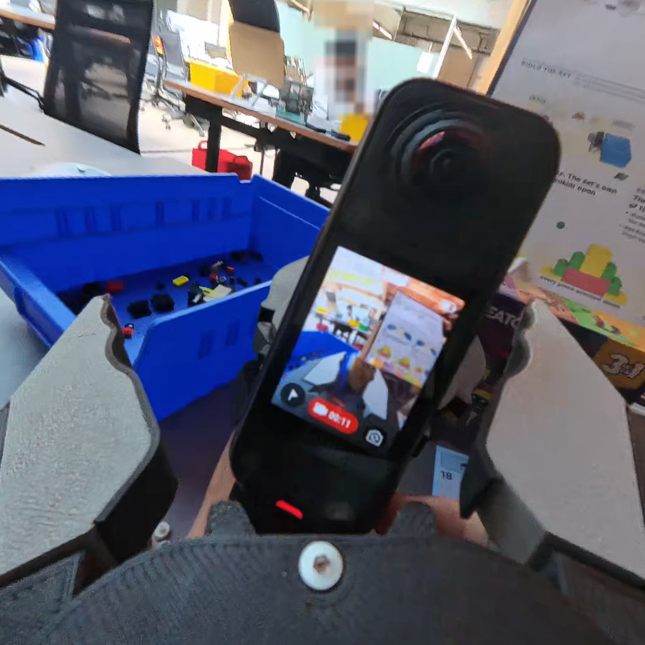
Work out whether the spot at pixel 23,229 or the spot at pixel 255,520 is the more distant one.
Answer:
spot at pixel 23,229
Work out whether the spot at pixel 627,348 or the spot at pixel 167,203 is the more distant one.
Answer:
spot at pixel 167,203
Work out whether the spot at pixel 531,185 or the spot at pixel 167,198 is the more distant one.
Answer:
spot at pixel 167,198
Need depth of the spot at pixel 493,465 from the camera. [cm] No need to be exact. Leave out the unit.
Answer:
7
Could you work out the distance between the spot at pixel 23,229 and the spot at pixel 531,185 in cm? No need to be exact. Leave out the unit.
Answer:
37
